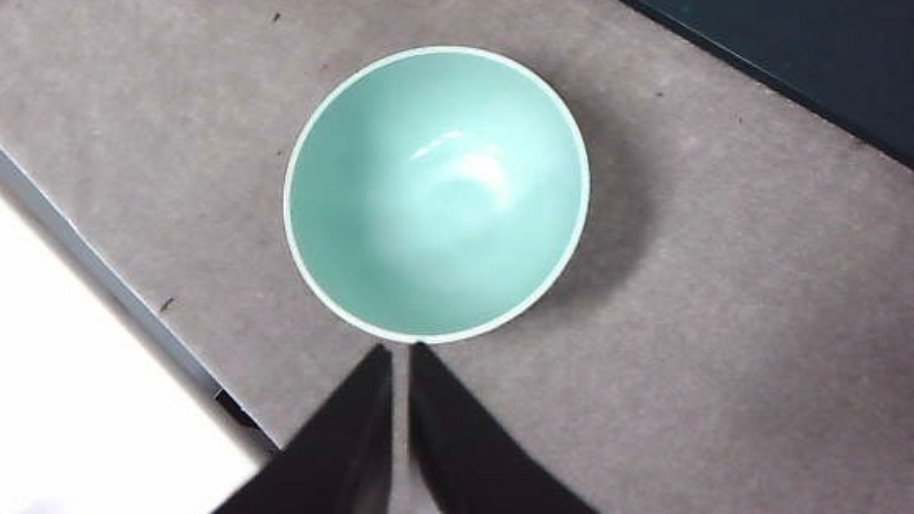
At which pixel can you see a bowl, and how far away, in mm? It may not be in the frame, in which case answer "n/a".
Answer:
(x=437, y=193), 344 millimeters
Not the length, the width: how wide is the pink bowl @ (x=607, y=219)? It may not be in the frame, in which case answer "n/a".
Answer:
n/a
